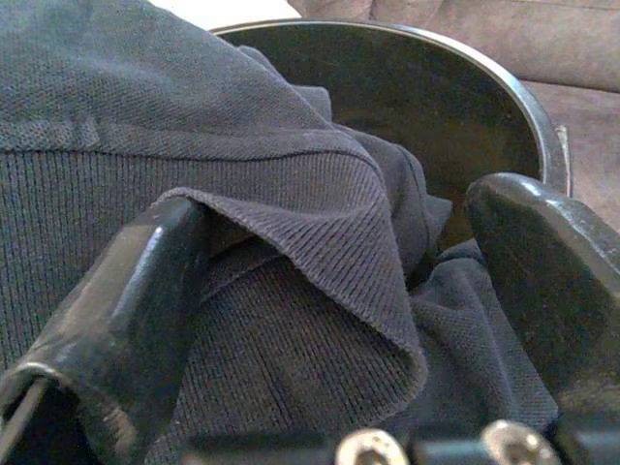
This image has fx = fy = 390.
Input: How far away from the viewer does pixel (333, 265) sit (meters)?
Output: 0.081 m from the camera.
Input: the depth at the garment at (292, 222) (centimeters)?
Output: 8.6 cm, roughly.
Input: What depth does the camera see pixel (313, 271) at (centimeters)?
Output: Roughly 7.9 cm from the viewpoint.
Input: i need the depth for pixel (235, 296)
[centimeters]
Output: The camera is 9.3 cm from pixel (235, 296).
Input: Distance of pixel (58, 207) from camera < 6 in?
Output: Yes.
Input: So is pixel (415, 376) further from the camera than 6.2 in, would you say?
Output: No.
